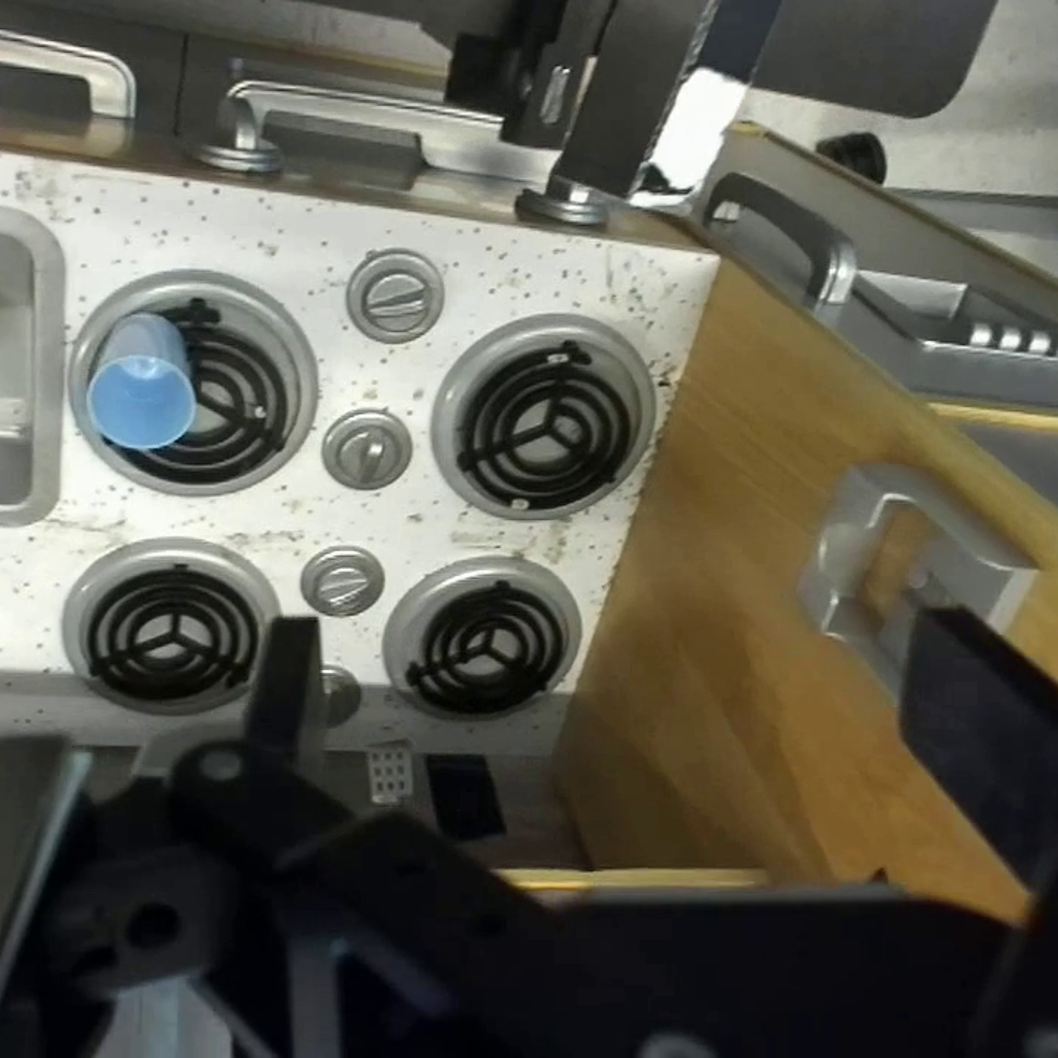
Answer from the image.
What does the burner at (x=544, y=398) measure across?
129 millimeters
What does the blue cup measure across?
46 millimeters
